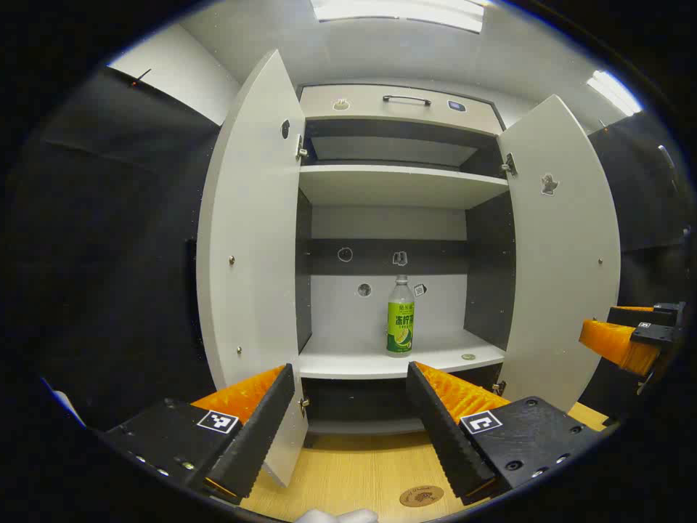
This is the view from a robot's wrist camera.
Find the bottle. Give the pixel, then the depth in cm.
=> column 399, row 319, 51 centimetres
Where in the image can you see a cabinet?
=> column 396, row 186
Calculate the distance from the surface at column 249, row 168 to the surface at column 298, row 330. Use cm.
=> About 41 centimetres, straight-line.
